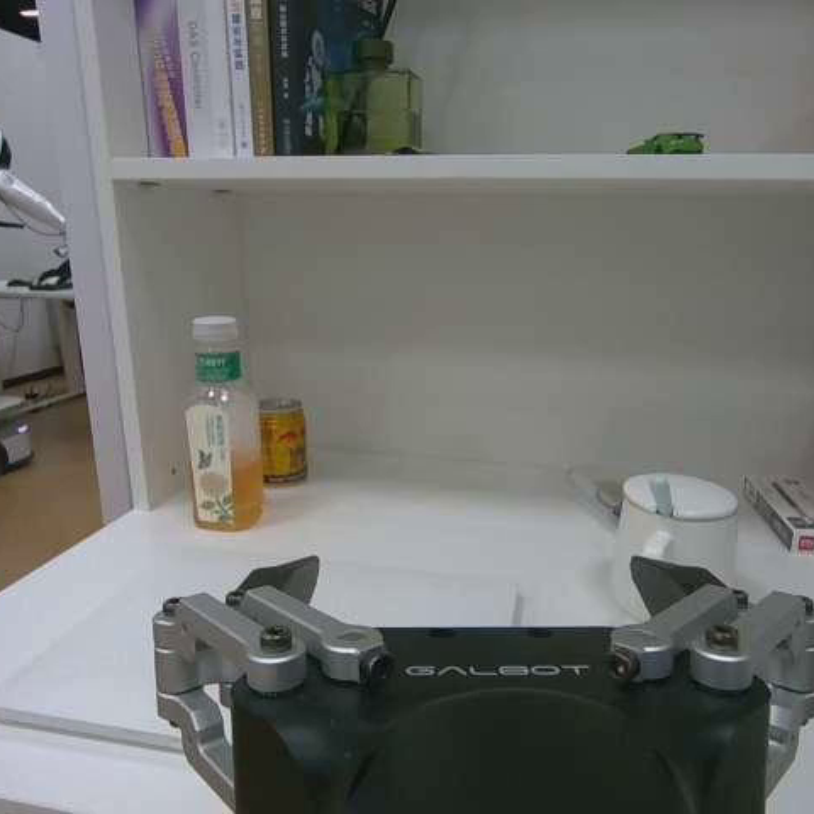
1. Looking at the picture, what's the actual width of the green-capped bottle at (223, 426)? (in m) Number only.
0.068
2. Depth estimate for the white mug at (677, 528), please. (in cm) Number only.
47.6
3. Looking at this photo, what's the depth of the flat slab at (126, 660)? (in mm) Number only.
434
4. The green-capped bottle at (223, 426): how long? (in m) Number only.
0.206
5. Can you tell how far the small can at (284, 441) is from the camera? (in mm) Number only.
743
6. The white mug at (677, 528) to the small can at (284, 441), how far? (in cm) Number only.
43.8
